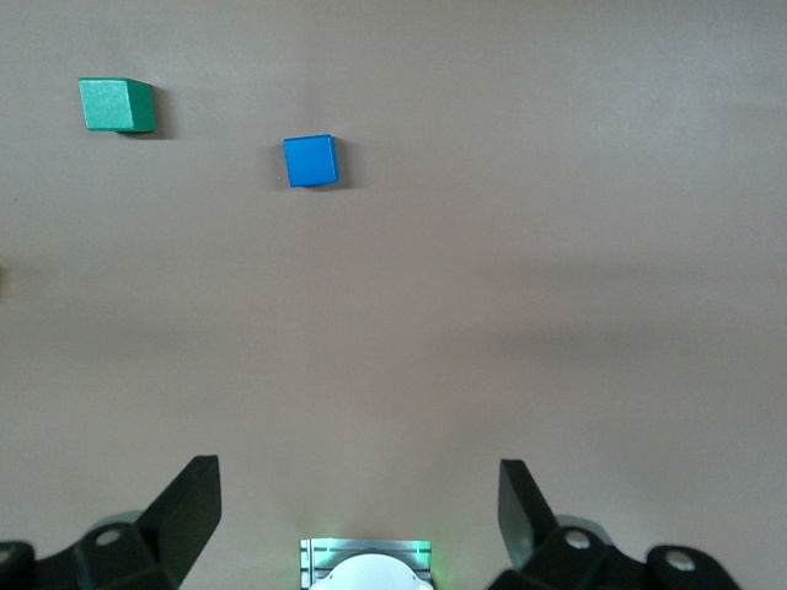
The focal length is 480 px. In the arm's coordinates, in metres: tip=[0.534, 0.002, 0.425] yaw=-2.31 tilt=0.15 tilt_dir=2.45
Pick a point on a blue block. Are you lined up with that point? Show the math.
Blue block: pixel (312, 166)
Going straight down, the gripper lands at: (380, 252)
Gap right in the picture ≈ -0.067 m
Gap up in the picture ≈ 0.101 m
Picture right, in the arm's axes = (cos(yaw), sin(yaw)) = (cos(-2.31), sin(-2.31)) = (-0.674, -0.739)
Picture up, in the arm's axes = (-sin(yaw), cos(yaw)) = (0.739, -0.674)
Move = gap right · picture right + gap up · picture up = -0.067 · (-0.674, -0.739) + 0.101 · (0.739, -0.674) = (0.120, -0.019) m
Target = tip + move = (0.534, 0.002) + (0.120, -0.019) = (0.654, -0.017) m
Distance to move = √(0.120² + (-0.019)²) = 0.121 m
Lined up (within 0.02 m)? 0.121 ≥ 0.02, so no
